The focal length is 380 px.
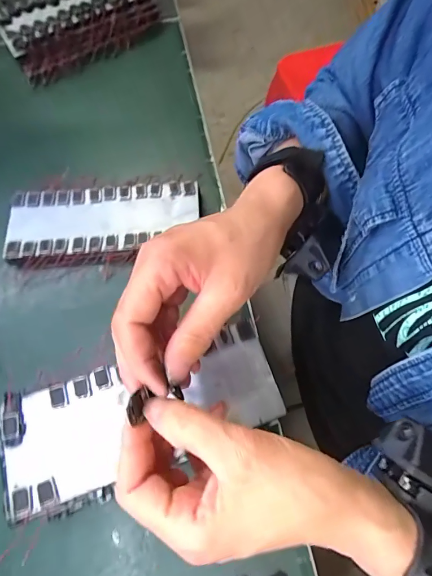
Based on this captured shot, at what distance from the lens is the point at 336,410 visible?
0.426 metres

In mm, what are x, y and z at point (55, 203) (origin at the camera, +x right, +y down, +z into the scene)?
(-173, -91, 429)

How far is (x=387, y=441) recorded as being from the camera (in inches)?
8.70

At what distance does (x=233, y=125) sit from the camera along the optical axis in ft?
4.712

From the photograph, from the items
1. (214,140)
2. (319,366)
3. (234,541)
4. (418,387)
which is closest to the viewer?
(234,541)

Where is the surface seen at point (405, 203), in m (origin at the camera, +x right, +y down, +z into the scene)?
(0.119, -0.053, 0.229)

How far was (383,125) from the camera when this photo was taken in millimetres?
266

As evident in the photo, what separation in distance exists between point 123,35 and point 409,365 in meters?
0.564

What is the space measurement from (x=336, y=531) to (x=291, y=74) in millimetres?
1072

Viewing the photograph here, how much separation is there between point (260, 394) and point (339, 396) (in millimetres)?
181

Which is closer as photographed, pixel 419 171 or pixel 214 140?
pixel 419 171

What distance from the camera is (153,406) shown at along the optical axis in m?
0.204

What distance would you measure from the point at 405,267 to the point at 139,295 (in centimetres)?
16.9

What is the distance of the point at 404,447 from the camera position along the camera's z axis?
8.35 inches

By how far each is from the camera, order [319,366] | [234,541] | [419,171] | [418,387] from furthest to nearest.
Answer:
[319,366] → [418,387] → [419,171] → [234,541]

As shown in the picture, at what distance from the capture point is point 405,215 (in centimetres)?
23.0

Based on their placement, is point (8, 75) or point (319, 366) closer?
point (319, 366)

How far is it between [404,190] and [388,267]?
0.052 m

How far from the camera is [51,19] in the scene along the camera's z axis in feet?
1.740

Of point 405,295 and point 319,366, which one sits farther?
point 319,366

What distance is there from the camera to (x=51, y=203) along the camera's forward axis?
429 millimetres

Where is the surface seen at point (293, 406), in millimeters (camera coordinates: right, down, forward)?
(109, 163, 510)

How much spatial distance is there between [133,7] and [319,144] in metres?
0.428
